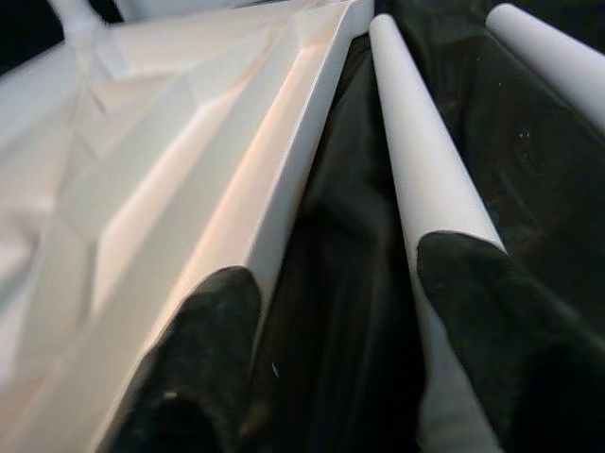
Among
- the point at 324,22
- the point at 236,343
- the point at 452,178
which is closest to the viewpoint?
the point at 236,343

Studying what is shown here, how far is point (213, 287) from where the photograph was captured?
8.7 cm

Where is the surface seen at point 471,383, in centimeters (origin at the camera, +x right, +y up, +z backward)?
(3.1, -3.0, -7.0)

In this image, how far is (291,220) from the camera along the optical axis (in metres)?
0.152

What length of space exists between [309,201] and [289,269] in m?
0.032

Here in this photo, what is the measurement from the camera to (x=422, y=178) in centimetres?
14.0

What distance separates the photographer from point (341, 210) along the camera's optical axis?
148 millimetres

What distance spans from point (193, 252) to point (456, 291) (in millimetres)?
96

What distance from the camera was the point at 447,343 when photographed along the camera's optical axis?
0.085m

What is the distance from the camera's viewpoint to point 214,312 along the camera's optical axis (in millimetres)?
75

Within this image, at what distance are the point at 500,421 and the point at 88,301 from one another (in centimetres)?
12.3

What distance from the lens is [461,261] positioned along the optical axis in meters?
0.081

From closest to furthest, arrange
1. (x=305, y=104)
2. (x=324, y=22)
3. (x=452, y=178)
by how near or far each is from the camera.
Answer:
(x=452, y=178)
(x=305, y=104)
(x=324, y=22)

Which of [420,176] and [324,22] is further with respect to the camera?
[324,22]

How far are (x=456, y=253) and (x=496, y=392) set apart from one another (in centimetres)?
3.0

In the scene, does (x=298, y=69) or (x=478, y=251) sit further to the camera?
(x=298, y=69)

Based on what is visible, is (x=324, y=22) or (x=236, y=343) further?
(x=324, y=22)

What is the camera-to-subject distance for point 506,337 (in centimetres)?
6.4

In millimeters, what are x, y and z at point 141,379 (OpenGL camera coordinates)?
(-26, -25, -61)

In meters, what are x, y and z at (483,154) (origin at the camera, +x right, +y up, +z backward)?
(0.085, 0.032, -0.179)

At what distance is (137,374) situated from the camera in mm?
63

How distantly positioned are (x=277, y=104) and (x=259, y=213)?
3.91 inches
